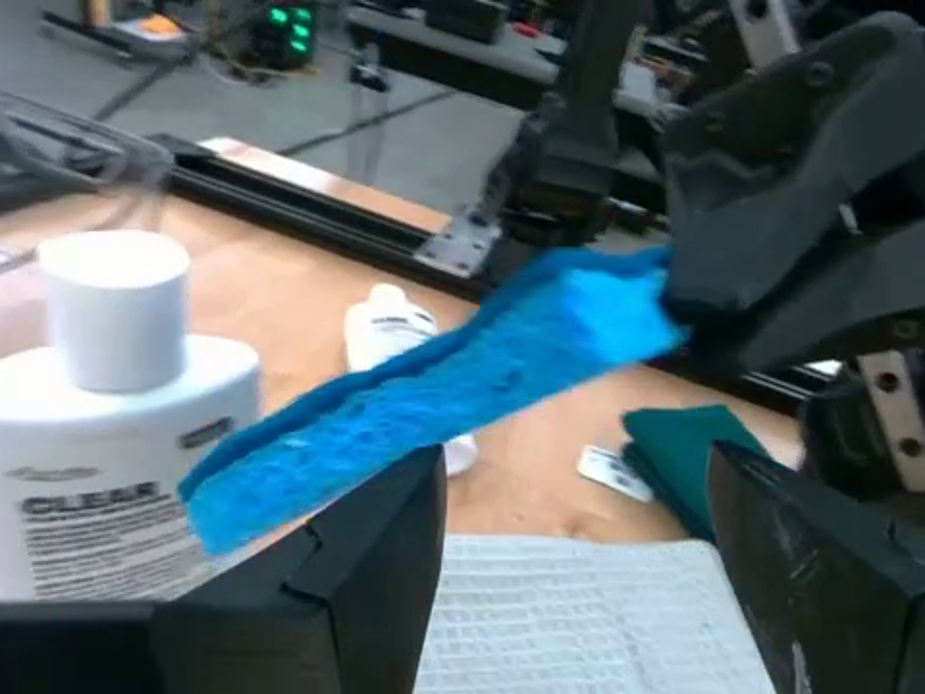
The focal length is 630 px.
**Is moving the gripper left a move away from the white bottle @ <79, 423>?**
no

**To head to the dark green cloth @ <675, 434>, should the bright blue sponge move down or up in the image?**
down

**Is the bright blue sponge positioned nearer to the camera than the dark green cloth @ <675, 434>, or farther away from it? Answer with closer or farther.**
closer

